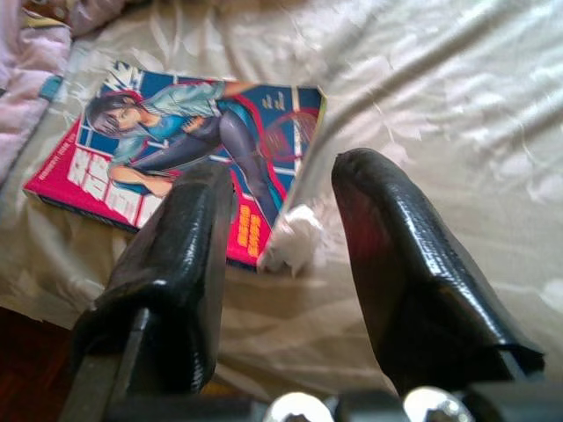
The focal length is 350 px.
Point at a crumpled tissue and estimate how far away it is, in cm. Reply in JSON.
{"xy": [290, 240], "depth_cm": 22.6}
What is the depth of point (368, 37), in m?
0.34
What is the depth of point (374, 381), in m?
0.22
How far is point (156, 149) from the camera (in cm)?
28.2
